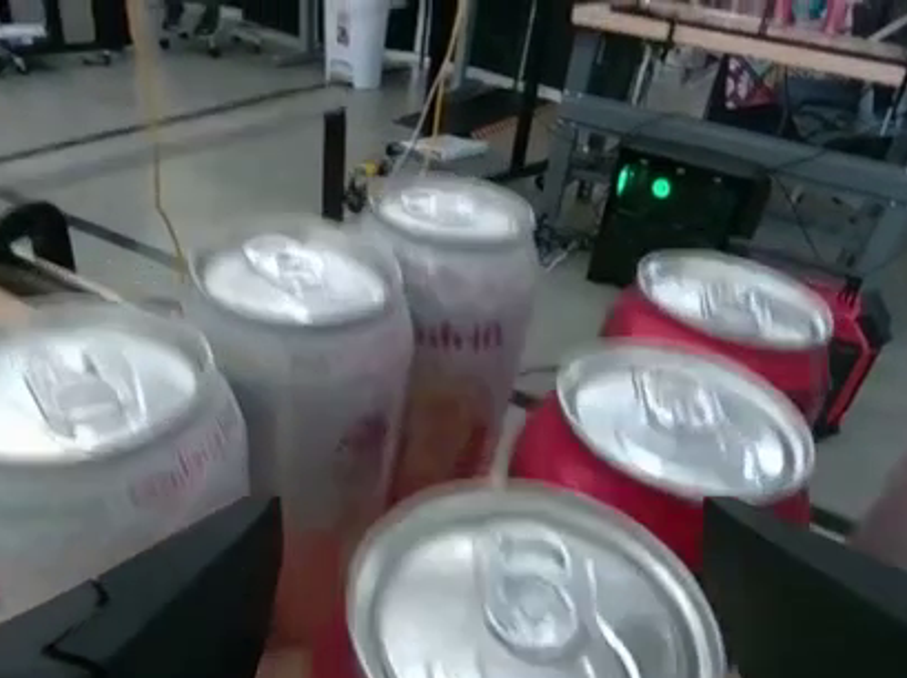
A robot must accept the correct claim about distance to the camera. Which does it accept: the tall silver can seen at column 451, row 222 is nearer or the red can seen at column 664, row 430 is nearer?
A) the red can is nearer
B) the tall silver can is nearer
A)
After a quarter turn clockwise of the image, which of the red can seen at column 664, row 430 or the bright silver lid seen at column 726, row 295 lies closer to the left edge?
A) the red can
B) the bright silver lid
A)
Sliding the tall silver can seen at column 451, row 222 away from the red can seen at column 664, row 430? Push it left or right, as the camera sees it?
A) right
B) left
B)
If this photo were printed on thin paper and held up to a light, would the tall silver can seen at column 451, row 222 look to the right or left of the red can seen at column 664, row 430 when seen from the front?
A) right
B) left
B)
With a gradient filter shading the lower part of the frame, which of the red can seen at column 664, row 430 or the tall silver can seen at column 451, row 222 receives heavier shading?
A) the red can
B) the tall silver can
A)
Cropping away the half of the image without the bright silver lid seen at column 726, row 295, which half would be kept, left or right?
A) right
B) left
A)
